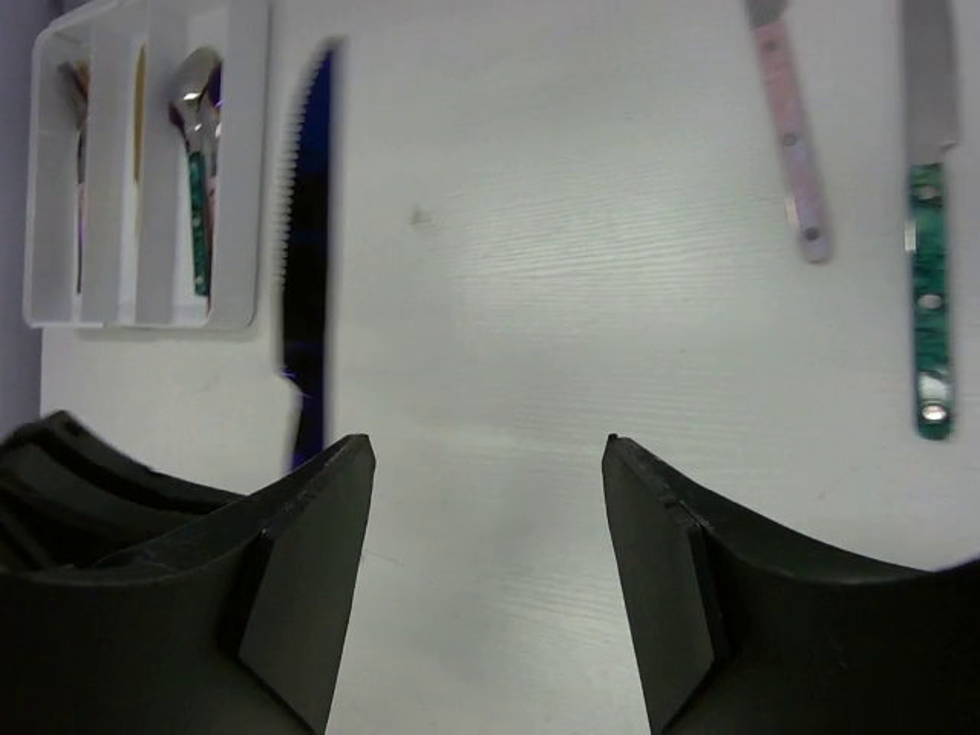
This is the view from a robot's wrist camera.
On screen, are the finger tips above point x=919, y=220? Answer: Nope.
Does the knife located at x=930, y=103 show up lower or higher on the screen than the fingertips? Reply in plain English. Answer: In the photo, the knife located at x=930, y=103 appears higher than the fingertips.
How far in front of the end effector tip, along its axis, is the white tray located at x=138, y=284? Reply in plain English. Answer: The forward distance from the fingertips along the approach axis to the white tray located at x=138, y=284 is 28.2cm.
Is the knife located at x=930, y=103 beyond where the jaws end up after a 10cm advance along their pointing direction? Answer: Yep
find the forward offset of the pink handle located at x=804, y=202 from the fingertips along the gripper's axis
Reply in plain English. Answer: Along where the gripper points, the separation between its tips and the pink handle located at x=804, y=202 is 15.3cm.
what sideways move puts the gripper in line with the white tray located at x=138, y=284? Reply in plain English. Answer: The horizontal offset in the image from the tool tip to the white tray located at x=138, y=284 is 28.1cm left.
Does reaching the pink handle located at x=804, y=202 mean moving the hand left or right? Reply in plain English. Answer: To reach the pink handle located at x=804, y=202, the hand has to go right.
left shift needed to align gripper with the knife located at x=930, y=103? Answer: Nope
